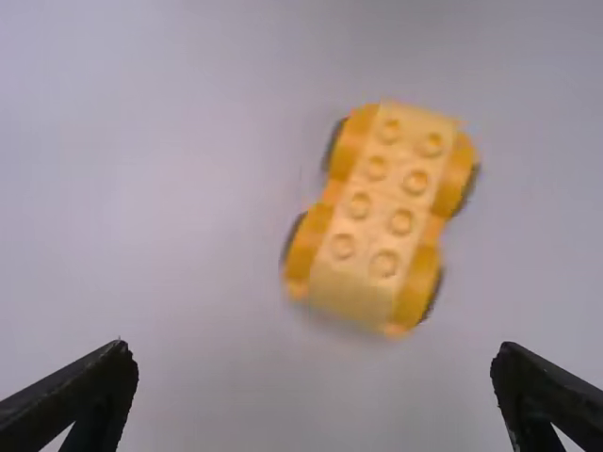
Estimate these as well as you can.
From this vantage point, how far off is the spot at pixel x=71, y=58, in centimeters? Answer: 20 cm.
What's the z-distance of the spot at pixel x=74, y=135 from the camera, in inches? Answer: 7 in.
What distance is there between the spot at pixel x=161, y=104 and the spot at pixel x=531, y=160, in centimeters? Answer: 19 cm.
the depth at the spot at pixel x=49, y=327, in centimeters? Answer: 17 cm.
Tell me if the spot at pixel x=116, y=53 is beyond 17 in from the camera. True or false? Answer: False.
